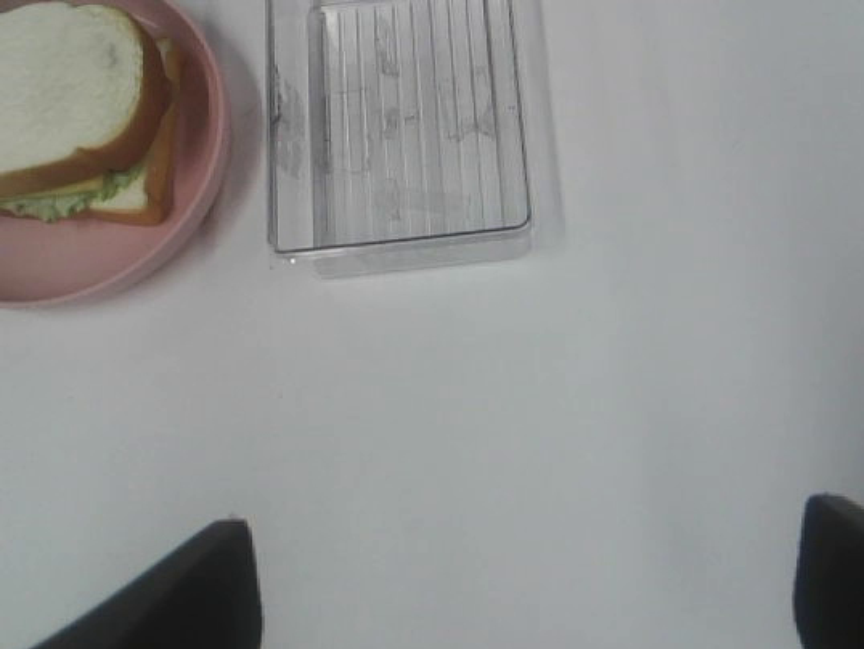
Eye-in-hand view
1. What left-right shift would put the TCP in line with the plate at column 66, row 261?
Should be 0.230 meters to the left.
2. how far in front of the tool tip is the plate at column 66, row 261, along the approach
Around 0.322 meters to go.
